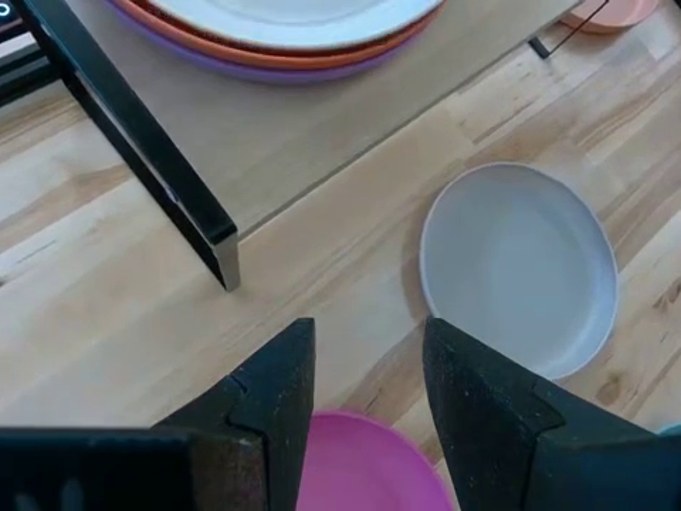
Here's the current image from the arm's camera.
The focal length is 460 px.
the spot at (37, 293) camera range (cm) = 31
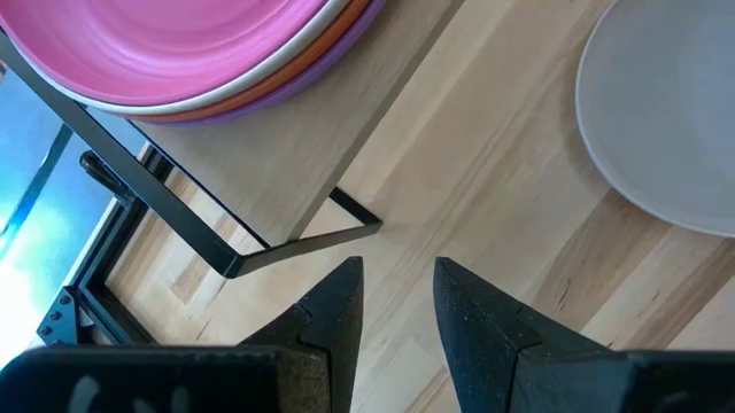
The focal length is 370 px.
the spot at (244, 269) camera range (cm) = 12
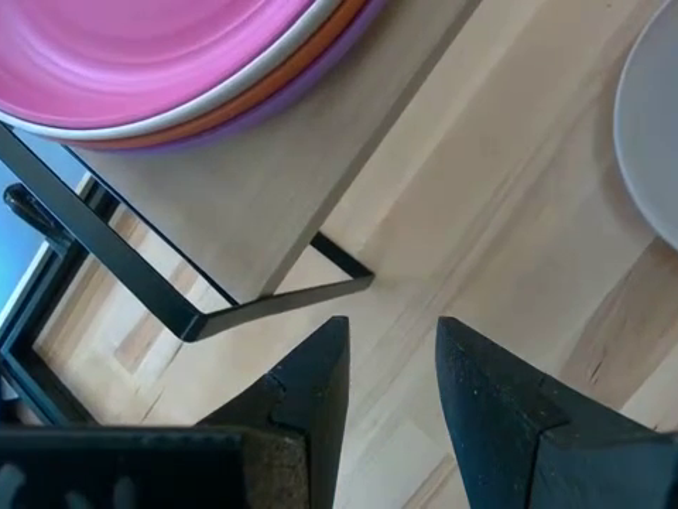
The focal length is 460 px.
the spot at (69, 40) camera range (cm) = 15
